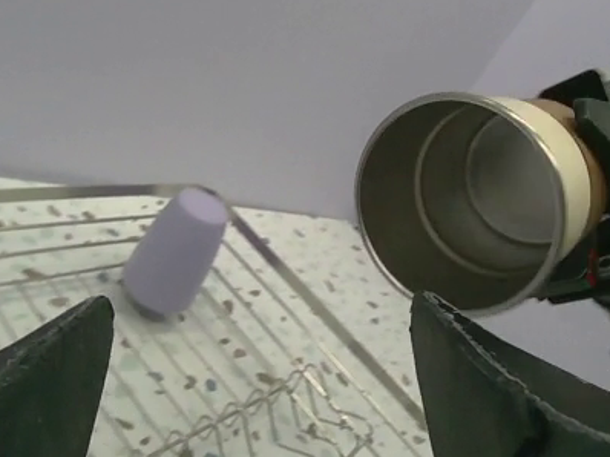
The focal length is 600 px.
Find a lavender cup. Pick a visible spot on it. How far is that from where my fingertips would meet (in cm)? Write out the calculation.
Where the fingertips would meet: pixel (263, 303), depth ≈ 14.8 cm
Lavender cup: pixel (172, 259), depth ≈ 55.0 cm
Ahead = object depth - fingertip depth = 55.0 - 14.8 = 40.2 cm
Right of the fingertips ≈ -10.6 cm
Down from the fingertips ≈ 2.7 cm
Total distance = √(ahead² + right² + down²) = √(40.2² + (-10.6)² + 2.7²) = 41.7 cm
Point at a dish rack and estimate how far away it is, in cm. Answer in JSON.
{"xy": [258, 440], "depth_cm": 54.8}
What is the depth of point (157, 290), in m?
0.562
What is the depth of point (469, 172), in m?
0.247
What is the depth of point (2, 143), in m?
0.638
